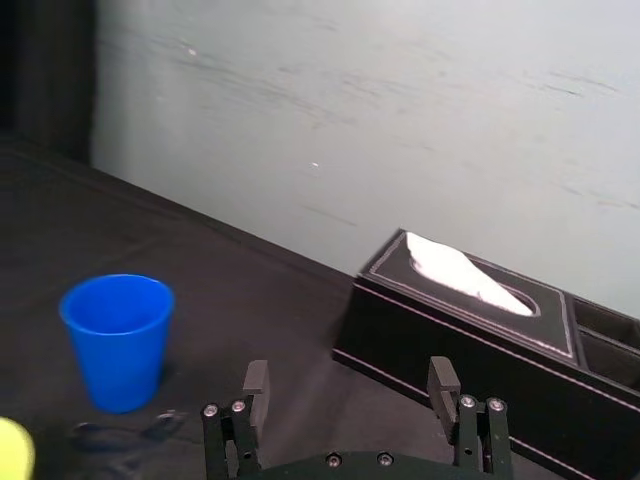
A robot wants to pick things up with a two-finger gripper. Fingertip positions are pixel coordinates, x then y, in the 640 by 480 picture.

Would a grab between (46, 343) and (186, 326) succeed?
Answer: Yes

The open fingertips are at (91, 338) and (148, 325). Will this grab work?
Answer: No

